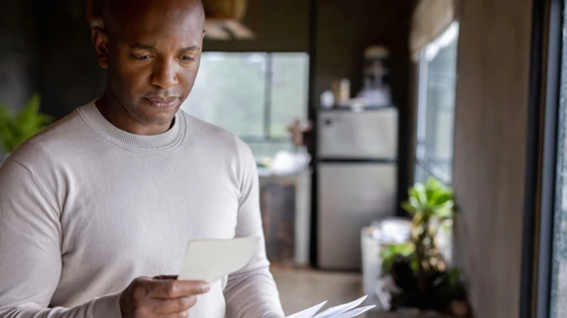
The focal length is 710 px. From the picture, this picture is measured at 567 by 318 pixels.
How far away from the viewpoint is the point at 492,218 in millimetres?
2817

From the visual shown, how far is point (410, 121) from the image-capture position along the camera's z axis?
6596 millimetres

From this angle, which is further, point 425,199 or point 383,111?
point 383,111

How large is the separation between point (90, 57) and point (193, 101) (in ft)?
3.89

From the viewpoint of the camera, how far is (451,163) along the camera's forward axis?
13.9 feet

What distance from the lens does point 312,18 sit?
6925 millimetres

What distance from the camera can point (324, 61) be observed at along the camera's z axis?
691cm

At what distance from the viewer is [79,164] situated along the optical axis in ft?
4.06

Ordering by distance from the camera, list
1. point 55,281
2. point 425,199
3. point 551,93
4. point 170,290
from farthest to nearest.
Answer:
1. point 425,199
2. point 551,93
3. point 55,281
4. point 170,290

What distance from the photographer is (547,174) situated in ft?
7.23

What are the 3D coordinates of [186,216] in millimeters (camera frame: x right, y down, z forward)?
(-180, 107, 1310)

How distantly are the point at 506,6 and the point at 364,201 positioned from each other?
392cm

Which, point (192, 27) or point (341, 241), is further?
point (341, 241)

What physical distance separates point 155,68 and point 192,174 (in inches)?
9.3

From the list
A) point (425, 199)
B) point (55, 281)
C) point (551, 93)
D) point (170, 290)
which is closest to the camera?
point (170, 290)

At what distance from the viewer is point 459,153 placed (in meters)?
3.82

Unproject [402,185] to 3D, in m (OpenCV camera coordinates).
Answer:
(1.11, 0.25, 6.68)

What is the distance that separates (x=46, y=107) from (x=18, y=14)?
1009 mm

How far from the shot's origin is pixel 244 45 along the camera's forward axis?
7077mm

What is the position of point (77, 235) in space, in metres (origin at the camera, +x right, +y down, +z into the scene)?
(-0.36, 0.13, 1.22)

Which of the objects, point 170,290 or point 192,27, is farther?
point 192,27

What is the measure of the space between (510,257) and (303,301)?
3.08m

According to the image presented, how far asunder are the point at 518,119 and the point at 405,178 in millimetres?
4316
